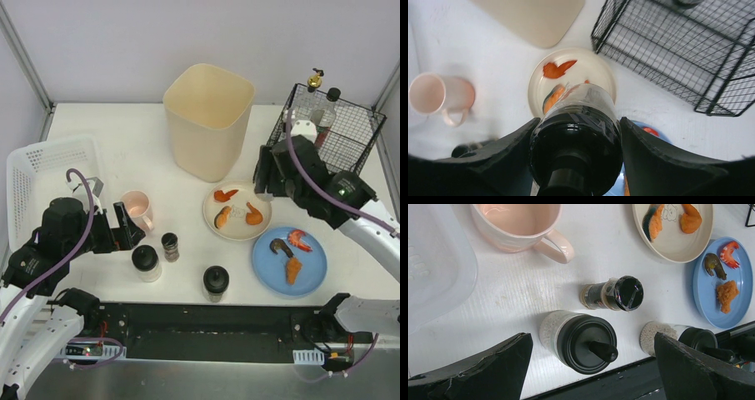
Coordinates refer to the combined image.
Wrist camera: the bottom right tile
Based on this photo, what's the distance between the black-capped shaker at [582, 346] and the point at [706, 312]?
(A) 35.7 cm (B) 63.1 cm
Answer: A
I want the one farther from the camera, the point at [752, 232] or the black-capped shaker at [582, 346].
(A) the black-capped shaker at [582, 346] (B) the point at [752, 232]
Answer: B
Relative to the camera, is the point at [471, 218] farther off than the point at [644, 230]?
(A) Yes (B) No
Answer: B
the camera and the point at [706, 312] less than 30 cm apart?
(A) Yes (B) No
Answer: B
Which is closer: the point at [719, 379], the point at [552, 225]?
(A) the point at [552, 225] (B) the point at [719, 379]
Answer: B
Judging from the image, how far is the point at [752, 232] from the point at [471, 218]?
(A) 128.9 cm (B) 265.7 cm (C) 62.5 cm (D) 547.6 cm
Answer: C
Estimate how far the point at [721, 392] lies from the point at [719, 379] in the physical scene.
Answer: 0.4 cm.
